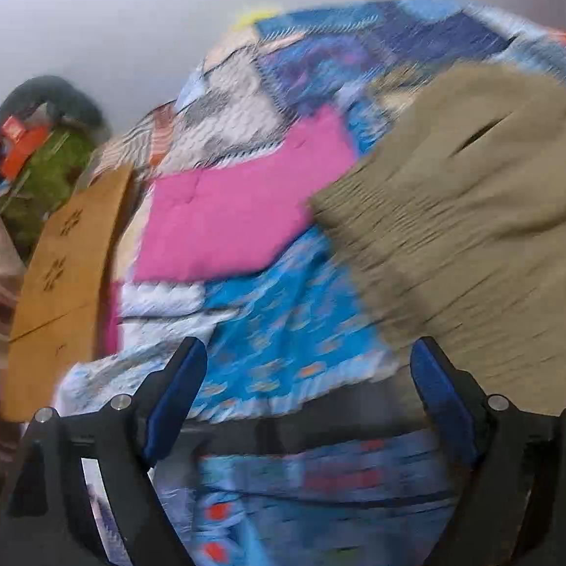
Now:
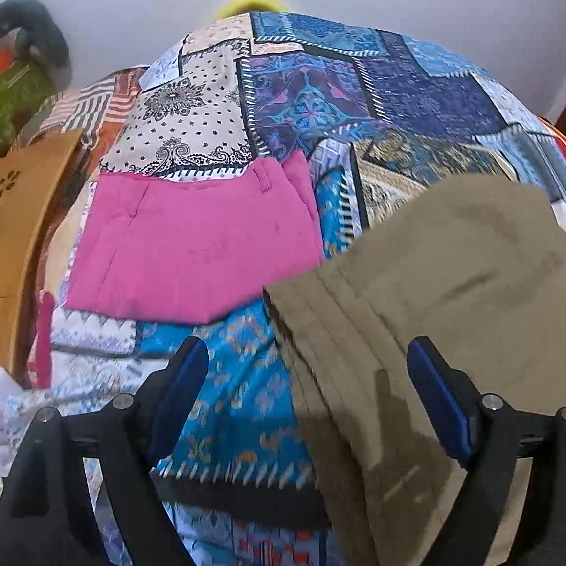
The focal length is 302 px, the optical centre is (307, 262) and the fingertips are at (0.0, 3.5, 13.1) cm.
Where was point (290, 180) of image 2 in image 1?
[322, 131]
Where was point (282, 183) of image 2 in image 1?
[315, 136]
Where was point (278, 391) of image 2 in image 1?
[338, 291]
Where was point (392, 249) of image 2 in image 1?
[414, 138]
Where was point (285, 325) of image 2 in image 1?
[331, 223]
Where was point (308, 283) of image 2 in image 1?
[342, 183]
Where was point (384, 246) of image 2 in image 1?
[404, 136]
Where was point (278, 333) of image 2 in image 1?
[330, 241]
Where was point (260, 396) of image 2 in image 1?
[321, 304]
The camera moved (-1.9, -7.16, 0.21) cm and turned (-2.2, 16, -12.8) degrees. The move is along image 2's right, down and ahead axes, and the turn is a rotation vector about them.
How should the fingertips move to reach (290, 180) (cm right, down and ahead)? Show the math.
Same point in image 1: (322, 131)
Lens distortion: too large to triangulate
Depth by eye ≈ 28.1 cm
Right of the camera ≈ -1.6 cm
Down from the camera ≈ -7.8 cm
From the fingertips = (right, down, depth) - fingertips = (-1.6, -7.8, 28.1) - (0.0, 3.5, 13.1) = (-1.6, -11.3, 15.0) cm
Is that point where the fingertips would close? no
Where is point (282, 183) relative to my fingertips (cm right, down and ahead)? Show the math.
Same point in image 1: (315, 136)
Lens distortion: too large to triangulate
Depth by eye ≈ 27.8 cm
Right of the camera = (x - centre x) · depth / focal length = (282 - 307) · 27.8 / 302 = -2.3 cm
Down from the camera = (y - centre y) · depth / focal length = (183 - 262) · 27.8 / 302 = -7.3 cm
From the fingertips = (right, down, depth) - fingertips = (-2.3, -7.3, 27.8) - (0.0, 3.5, 13.1) = (-2.3, -10.8, 14.7) cm
Is that point where the fingertips would close? no
